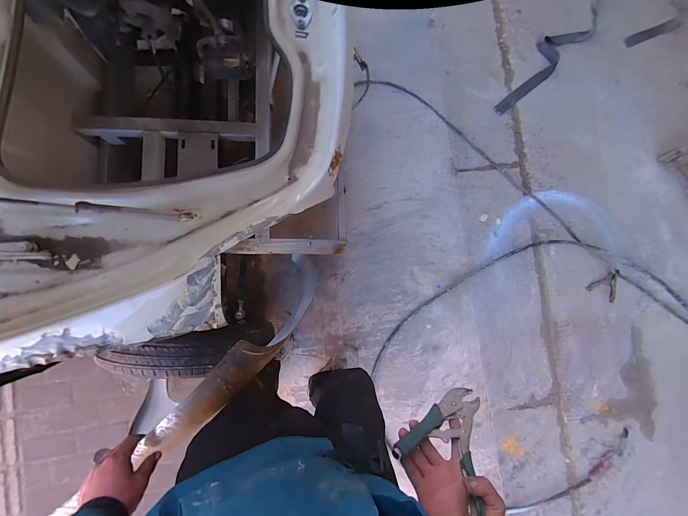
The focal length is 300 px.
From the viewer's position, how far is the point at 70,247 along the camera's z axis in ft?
1.49

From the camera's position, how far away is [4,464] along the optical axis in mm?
1199

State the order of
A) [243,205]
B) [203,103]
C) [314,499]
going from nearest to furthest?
[314,499], [243,205], [203,103]

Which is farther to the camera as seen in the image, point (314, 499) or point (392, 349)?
point (392, 349)

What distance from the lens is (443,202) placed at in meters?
1.30

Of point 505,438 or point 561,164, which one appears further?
point 561,164

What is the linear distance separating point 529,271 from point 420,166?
2.118ft

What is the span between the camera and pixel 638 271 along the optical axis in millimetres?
1344

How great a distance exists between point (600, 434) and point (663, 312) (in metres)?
0.60

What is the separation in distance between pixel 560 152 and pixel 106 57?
1729 mm

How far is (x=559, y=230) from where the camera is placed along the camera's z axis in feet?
4.32

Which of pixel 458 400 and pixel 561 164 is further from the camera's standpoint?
pixel 561 164

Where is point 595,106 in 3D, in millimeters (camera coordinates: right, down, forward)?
(1156, -697, 1400)

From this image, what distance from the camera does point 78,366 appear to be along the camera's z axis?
1261 millimetres

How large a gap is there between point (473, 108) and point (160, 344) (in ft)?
4.80

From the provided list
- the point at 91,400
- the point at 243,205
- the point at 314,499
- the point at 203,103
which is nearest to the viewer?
the point at 314,499

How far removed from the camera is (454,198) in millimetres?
1288

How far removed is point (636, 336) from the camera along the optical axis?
4.233 ft

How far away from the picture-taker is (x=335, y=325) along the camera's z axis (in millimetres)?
1309

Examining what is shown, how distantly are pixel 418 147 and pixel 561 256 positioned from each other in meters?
0.77

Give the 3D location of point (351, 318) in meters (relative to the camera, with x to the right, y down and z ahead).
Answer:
(0.034, 0.262, 1.307)

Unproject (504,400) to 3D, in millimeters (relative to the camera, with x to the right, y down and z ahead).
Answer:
(647, 575, 1230)

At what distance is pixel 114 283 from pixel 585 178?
5.647 ft
